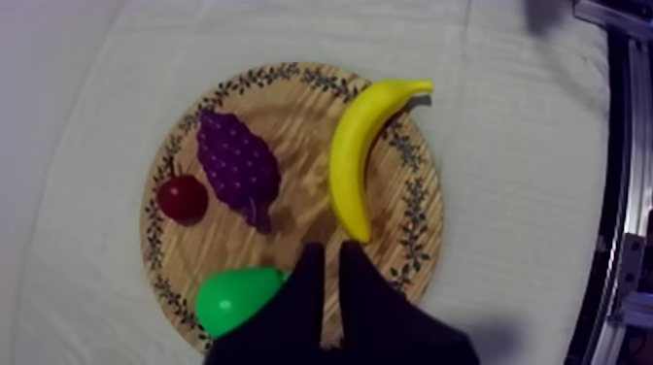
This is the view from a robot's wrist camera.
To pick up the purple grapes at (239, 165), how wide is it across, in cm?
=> Approx. 7.2 centimetres.
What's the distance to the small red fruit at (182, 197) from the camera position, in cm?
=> Approx. 36.7 centimetres.
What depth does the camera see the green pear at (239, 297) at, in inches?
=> Approx. 12.2 inches.
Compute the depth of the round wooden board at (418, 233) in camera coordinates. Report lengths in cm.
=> Approx. 32.9 centimetres.
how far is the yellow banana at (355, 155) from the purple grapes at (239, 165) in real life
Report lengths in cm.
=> Approx. 10.6 centimetres.
